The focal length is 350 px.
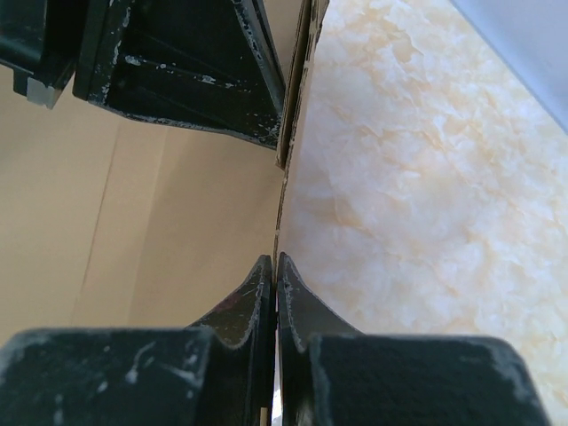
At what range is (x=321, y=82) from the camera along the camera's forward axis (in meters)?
0.367

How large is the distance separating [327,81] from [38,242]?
35.2 centimetres

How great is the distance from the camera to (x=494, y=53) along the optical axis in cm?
37.5

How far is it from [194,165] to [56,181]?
16.0cm

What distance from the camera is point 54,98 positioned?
4.16 inches

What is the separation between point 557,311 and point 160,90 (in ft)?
1.322

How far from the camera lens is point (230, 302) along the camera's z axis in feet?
0.308

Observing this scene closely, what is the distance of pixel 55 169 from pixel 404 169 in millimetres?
372

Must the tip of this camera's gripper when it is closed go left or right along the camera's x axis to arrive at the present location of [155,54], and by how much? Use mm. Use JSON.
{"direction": "left", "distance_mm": 40}

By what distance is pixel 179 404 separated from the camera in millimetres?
30

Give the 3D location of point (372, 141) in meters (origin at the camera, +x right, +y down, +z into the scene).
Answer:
(0.091, -0.077, 0.358)

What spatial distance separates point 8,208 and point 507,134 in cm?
53.9

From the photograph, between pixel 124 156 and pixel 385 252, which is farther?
pixel 124 156

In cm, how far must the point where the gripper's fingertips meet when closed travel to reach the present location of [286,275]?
3.1

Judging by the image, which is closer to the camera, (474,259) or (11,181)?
(474,259)

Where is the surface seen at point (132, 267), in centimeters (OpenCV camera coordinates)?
(-15.7, 5.4, 36.0)

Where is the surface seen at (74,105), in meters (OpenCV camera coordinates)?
(-0.229, -0.122, 0.378)

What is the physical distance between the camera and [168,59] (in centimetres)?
11.9

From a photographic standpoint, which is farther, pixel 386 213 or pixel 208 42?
pixel 386 213

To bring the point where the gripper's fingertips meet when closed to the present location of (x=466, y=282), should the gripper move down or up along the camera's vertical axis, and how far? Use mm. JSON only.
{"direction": "down", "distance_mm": 46}

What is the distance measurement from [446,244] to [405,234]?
0.043 m

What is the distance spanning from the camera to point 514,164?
35.7cm

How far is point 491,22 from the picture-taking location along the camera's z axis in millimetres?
375

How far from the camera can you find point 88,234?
14.47 inches

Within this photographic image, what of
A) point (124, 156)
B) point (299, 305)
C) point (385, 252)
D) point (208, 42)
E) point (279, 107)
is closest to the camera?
point (299, 305)

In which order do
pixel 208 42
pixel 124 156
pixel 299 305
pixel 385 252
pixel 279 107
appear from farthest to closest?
pixel 124 156
pixel 385 252
pixel 279 107
pixel 208 42
pixel 299 305

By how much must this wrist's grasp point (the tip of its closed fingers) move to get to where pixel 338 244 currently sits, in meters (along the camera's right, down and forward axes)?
(0.057, 0.008, 0.194)
